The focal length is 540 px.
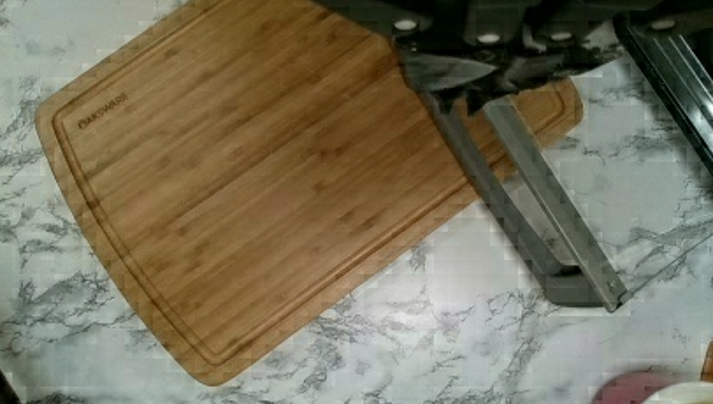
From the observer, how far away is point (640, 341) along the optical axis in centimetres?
45.1

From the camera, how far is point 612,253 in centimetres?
46.3

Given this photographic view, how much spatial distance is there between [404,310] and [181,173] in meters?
0.226

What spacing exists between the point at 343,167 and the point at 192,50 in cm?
17.5

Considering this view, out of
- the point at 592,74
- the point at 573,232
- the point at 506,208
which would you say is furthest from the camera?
the point at 592,74

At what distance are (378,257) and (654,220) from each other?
9.45 inches

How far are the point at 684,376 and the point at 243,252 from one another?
1.250 feet

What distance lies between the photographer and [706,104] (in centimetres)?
43.3

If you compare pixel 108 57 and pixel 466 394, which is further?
pixel 108 57

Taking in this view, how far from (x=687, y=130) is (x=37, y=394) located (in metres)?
0.583

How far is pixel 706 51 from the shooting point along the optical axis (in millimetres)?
426

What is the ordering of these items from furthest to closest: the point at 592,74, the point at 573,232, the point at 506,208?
the point at 592,74 > the point at 506,208 > the point at 573,232

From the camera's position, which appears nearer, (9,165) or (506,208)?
(506,208)

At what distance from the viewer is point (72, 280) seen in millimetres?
470

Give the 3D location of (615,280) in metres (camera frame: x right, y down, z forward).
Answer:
(0.186, 0.056, 0.388)

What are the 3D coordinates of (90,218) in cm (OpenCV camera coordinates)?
(-22.9, 1.4, 47.3)

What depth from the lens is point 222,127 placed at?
0.476m

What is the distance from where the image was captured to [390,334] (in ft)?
1.515

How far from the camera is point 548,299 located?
1.400 feet

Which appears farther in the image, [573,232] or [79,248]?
[79,248]

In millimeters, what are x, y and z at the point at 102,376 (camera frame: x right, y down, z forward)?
(-212, 146, 458)

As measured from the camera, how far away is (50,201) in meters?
0.481

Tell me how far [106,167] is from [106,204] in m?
0.033
